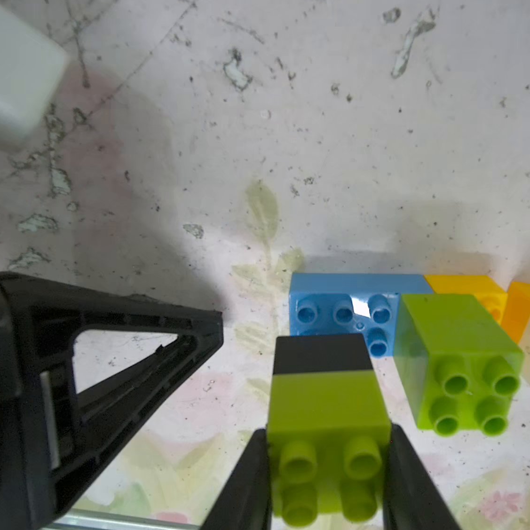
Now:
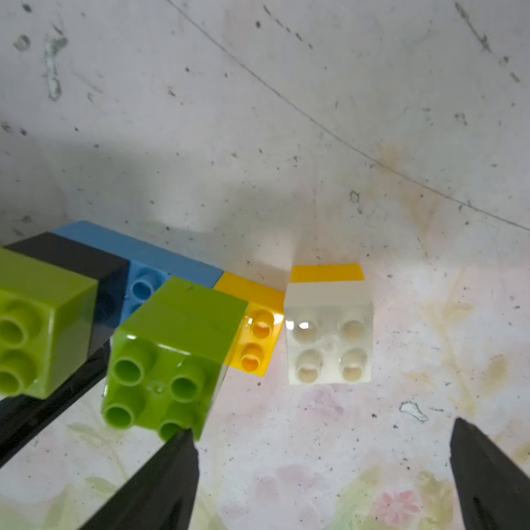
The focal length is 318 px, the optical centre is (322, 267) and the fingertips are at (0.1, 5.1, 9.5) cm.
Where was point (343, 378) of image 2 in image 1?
out of view
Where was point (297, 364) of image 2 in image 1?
out of view
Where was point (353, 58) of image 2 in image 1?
out of view
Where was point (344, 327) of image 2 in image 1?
out of view
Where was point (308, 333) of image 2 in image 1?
out of view
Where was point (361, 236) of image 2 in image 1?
out of view
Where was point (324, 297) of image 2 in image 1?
out of view
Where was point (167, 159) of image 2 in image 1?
[468, 162]
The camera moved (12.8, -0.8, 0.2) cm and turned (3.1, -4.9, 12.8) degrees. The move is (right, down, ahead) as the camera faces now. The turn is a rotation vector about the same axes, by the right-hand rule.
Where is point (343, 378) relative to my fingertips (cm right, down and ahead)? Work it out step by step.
Same point in image 1: out of view, so can't triangulate
Depth by eye ≈ 11.7 cm
Right of the camera ≈ 0.8 cm
Down from the camera ≈ 3.8 cm
From the fingertips = (right, down, depth) - fingertips = (0.8, 3.8, 11.7) - (0.1, 5.1, 9.5) = (0.7, -1.3, 2.2) cm
Between the fingers? no
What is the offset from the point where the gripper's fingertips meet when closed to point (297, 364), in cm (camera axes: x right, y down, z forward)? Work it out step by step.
Same point in image 1: out of view, so can't triangulate
Depth by eye ≈ 11.6 cm
Right of the camera ≈ -0.9 cm
Down from the camera ≈ 3.3 cm
From the fingertips = (right, down, depth) - fingertips = (-0.9, 3.3, 11.6) - (0.1, 5.1, 9.5) = (-1.0, -1.8, 2.1) cm
Between the fingers? no
